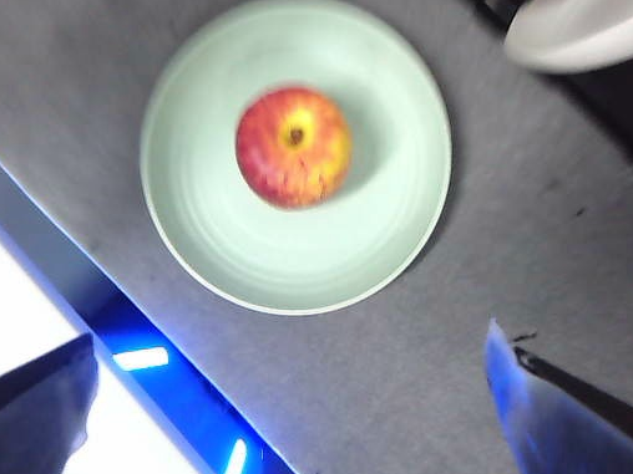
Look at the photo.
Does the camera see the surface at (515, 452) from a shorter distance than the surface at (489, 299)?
yes
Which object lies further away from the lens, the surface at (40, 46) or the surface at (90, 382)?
the surface at (40, 46)
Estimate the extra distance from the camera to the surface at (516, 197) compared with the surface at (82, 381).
0.266 meters
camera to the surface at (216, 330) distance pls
0.384 meters
